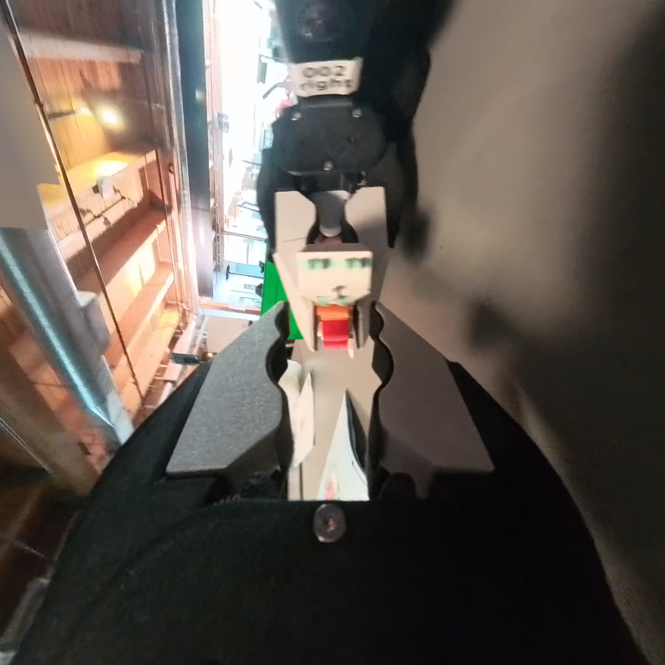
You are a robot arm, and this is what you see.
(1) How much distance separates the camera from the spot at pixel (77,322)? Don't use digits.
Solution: two hundred sixty-three centimetres
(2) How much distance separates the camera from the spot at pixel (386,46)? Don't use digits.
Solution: nineteen centimetres
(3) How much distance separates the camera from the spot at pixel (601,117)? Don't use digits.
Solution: nine centimetres
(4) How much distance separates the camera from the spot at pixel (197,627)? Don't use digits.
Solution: four centimetres
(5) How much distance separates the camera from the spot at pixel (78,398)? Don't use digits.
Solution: three hundred six centimetres
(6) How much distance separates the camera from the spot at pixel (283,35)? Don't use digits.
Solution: thirteen centimetres
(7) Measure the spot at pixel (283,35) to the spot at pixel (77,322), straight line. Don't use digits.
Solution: three hundred forty-five centimetres
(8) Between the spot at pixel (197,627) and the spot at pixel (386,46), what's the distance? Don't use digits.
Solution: twenty-nine centimetres
